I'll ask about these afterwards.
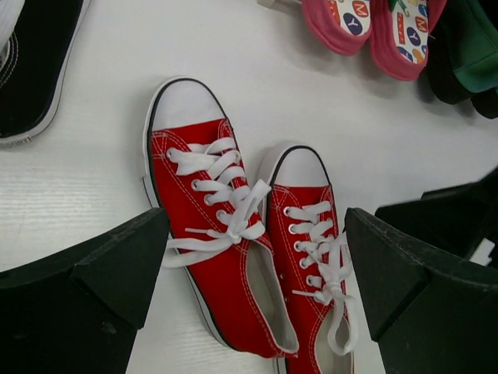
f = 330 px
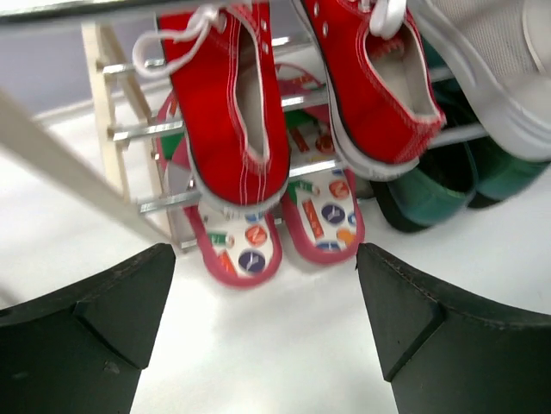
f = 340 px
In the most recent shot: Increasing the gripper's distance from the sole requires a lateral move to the left.
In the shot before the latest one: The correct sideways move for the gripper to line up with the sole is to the left.
